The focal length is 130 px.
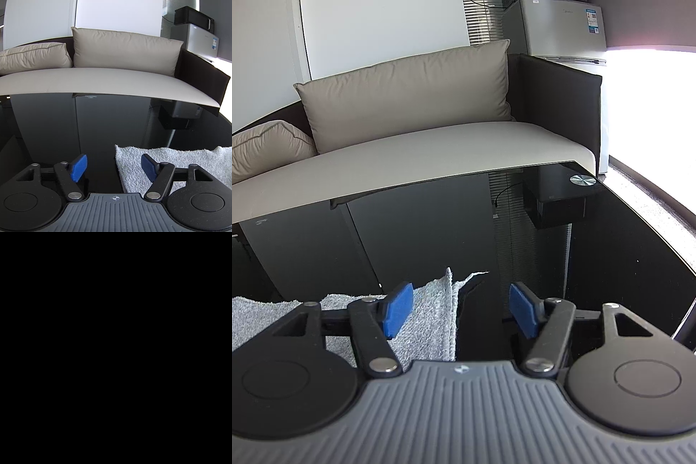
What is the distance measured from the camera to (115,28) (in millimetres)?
1170

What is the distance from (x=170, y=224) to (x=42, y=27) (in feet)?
5.574

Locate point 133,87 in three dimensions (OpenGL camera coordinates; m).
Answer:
(0.084, 0.138, -0.621)

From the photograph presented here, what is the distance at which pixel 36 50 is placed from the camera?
2.816ft

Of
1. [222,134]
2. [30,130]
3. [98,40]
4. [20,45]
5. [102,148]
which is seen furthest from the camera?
[20,45]

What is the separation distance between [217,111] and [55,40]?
1383mm

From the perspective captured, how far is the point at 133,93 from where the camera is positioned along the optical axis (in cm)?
54.2

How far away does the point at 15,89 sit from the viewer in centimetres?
52.3

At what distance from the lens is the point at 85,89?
531 mm

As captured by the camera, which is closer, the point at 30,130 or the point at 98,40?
the point at 30,130

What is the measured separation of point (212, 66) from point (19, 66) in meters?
1.549

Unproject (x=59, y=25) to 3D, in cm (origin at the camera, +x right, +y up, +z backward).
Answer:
(-59.7, 98.8, -109.2)

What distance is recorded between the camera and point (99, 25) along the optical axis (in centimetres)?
115.3

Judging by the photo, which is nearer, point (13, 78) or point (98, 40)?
point (13, 78)

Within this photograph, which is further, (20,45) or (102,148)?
(20,45)

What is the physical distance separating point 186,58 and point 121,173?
1264 millimetres

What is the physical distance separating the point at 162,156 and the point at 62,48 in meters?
1.008

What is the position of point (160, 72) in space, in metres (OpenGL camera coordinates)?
(0.389, 0.387, -1.087)

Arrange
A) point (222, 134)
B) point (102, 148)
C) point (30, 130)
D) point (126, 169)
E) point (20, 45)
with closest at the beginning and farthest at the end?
point (126, 169) < point (102, 148) < point (30, 130) < point (222, 134) < point (20, 45)

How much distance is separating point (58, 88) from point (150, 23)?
1213 mm

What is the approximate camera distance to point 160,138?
0.826 ft

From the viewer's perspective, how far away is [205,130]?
292 mm

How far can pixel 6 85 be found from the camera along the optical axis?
60.5 centimetres
